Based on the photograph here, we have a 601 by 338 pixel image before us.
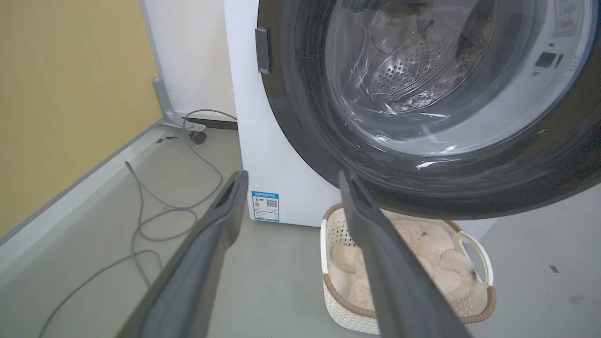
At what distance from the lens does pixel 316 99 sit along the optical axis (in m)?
0.392

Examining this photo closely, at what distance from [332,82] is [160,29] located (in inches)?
33.64

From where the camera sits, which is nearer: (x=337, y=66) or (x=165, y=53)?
(x=337, y=66)

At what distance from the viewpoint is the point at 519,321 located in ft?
1.553

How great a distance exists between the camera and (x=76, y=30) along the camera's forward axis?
59.9cm

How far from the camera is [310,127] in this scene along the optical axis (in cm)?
40.9

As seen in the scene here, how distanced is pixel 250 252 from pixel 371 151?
0.405 metres

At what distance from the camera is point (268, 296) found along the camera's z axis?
51.6 centimetres

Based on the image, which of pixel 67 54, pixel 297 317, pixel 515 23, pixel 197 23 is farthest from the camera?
pixel 197 23

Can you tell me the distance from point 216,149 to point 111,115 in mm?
374

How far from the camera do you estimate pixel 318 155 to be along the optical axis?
438mm

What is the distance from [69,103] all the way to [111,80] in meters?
0.155

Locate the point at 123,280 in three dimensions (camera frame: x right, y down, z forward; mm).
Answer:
(-422, 283, 531)

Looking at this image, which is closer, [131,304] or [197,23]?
[131,304]

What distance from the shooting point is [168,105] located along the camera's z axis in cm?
102.0

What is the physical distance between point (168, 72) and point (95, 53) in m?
0.324

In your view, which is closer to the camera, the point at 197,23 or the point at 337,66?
the point at 337,66

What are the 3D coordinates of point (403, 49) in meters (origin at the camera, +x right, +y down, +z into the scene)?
(0.184, -0.200, 0.403)

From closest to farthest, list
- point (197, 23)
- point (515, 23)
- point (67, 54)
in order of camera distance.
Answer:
point (515, 23) → point (67, 54) → point (197, 23)

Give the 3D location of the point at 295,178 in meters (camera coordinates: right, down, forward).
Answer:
(-0.011, 0.037, 0.530)

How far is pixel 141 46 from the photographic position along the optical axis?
83.4cm

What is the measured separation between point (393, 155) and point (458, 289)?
27.5cm

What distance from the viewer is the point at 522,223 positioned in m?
0.693
